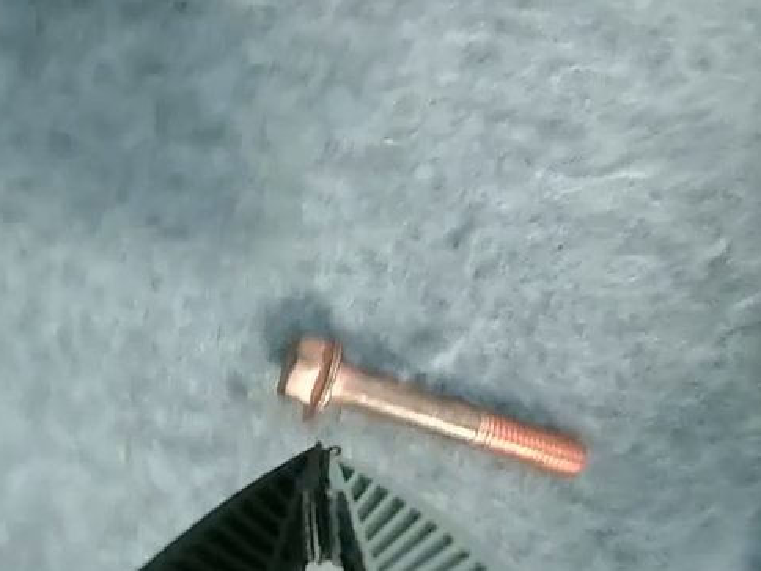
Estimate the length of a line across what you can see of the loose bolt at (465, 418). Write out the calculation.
Actual size ≈ 7.7 cm
Opposite edges: (285, 367), (586, 453)
Size in pixels = √((586 - 285)² + (453 - 367)²) = 313 px
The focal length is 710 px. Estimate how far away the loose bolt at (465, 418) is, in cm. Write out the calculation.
Depth = focal length × actual size / size in pixels = 710 × 7.7 / 313 = 17.5 cm
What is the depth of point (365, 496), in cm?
11.5
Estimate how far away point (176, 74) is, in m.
0.150
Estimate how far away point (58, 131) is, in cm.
15.2
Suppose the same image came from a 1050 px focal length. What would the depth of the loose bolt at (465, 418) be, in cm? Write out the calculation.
Depth = focal length × actual size / size in pixels = 1050 × 7.7 / 313 = 25.8 cm
